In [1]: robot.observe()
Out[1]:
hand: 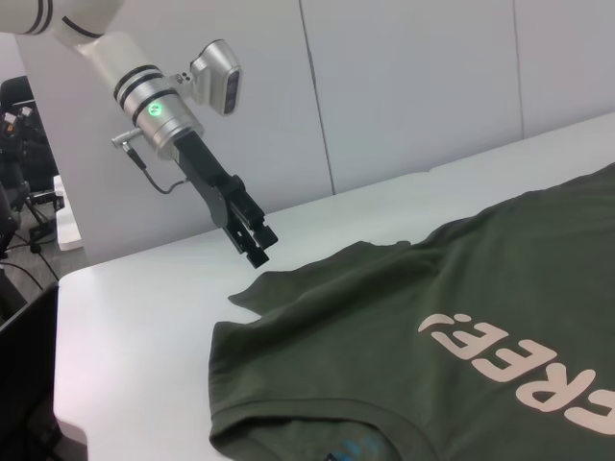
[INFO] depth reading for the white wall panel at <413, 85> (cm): 97.1
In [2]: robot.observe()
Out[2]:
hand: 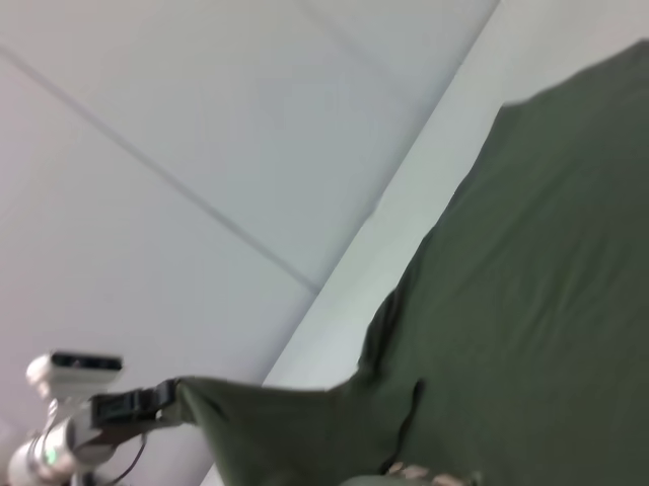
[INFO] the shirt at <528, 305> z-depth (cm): 49.9
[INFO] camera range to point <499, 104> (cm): 85.1
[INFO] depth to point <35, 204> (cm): 87.2
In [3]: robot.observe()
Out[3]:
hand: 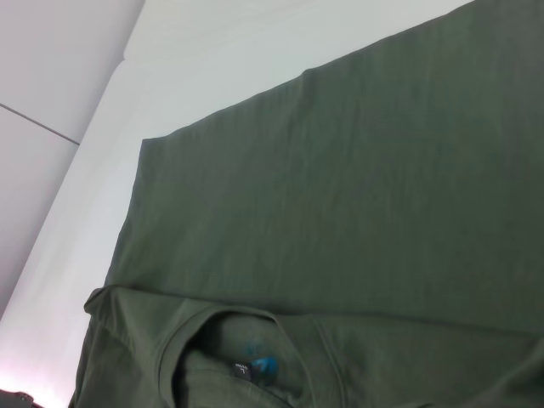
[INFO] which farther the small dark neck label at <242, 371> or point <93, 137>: point <93, 137>
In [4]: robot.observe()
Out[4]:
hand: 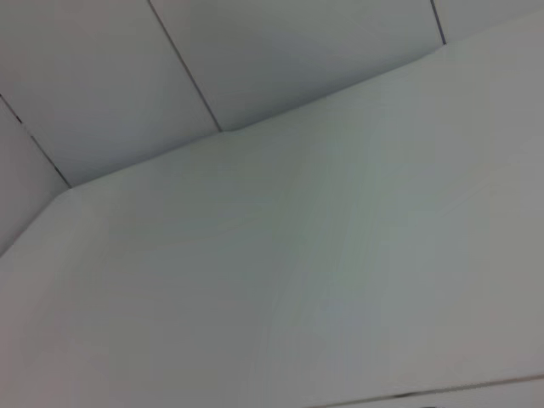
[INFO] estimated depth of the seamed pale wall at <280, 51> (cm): 81.1
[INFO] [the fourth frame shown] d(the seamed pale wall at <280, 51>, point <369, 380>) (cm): 59.2
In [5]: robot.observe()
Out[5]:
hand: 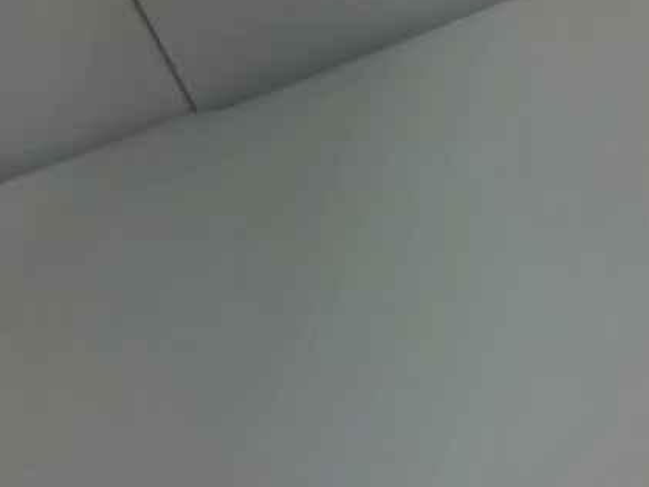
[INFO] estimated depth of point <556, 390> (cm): 38.1
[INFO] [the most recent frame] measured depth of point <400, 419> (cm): 40.7
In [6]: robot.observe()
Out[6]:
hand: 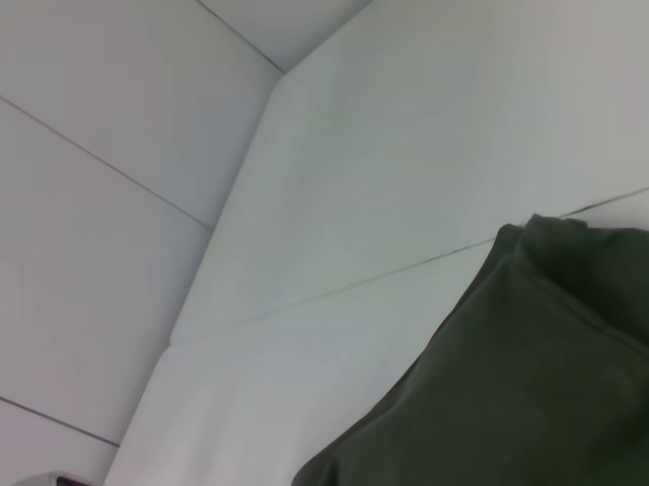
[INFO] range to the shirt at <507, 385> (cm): 39.5
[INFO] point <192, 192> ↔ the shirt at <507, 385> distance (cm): 77.3
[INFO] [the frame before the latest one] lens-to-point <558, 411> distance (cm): 37.0
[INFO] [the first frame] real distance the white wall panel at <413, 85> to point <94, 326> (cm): 62.7
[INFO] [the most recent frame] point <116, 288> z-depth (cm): 94.9
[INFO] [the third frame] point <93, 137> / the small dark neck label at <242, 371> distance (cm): 56.1
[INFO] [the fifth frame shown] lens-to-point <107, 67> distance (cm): 91.5
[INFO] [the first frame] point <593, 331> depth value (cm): 42.5
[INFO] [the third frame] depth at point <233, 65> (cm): 58.7
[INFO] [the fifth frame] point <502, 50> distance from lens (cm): 71.1
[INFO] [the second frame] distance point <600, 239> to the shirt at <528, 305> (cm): 7.5
